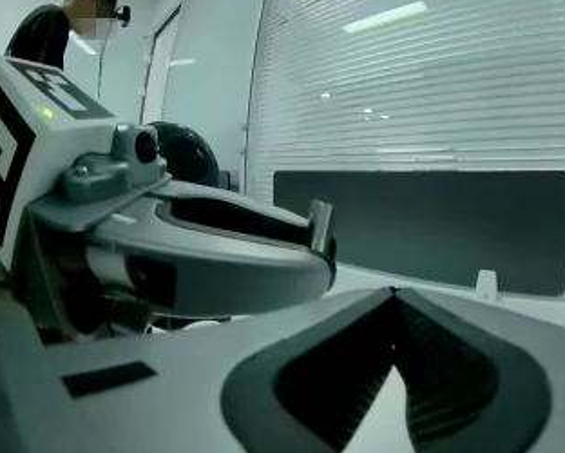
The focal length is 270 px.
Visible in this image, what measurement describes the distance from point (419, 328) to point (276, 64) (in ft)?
3.212

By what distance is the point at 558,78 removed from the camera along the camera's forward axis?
0.282 metres

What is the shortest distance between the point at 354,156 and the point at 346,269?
11.36 inches

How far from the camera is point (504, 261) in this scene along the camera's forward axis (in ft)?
1.328

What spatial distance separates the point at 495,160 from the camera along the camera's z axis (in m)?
0.417

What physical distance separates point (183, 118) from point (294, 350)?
1.559m

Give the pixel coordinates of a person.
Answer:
(57,29)

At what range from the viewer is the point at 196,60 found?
1.322 metres

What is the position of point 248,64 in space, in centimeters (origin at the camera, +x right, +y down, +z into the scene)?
(-16.4, -59.0, 96.1)

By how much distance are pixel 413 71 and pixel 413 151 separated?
196 millimetres

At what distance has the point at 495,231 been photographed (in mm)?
407

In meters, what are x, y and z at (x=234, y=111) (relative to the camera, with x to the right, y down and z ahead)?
(-0.205, -0.425, 1.042)

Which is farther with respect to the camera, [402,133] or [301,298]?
[402,133]

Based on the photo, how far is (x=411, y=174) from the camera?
51.8 centimetres

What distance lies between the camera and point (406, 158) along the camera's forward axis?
1.853 ft

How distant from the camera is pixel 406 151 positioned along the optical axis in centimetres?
56.1

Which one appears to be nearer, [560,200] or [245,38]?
[560,200]
